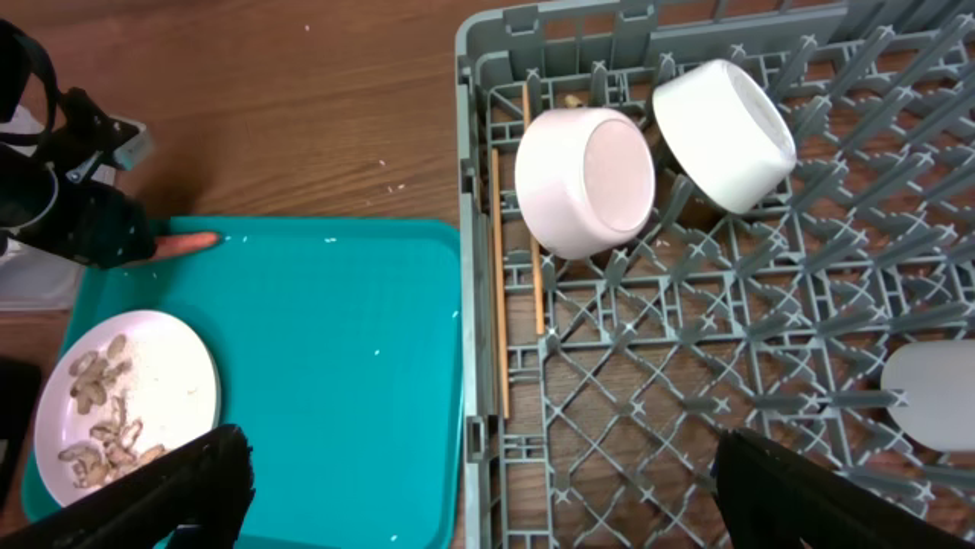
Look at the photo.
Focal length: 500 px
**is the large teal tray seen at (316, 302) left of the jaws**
Yes

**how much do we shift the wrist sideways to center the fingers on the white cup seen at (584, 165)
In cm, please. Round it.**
Right: 7 cm

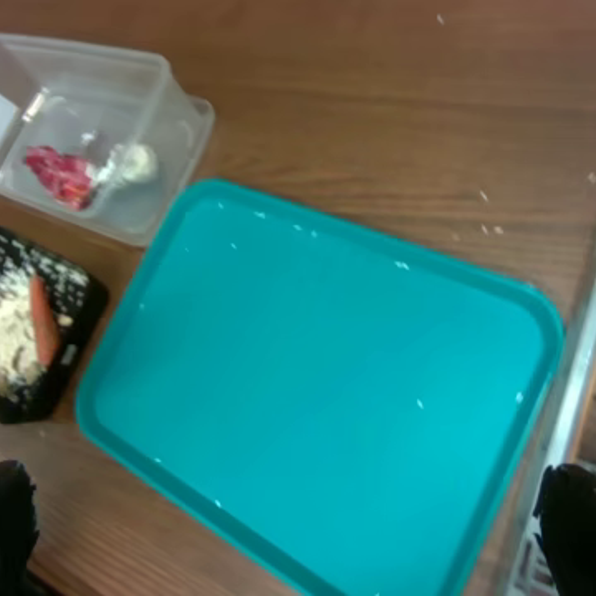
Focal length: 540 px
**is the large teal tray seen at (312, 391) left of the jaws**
No

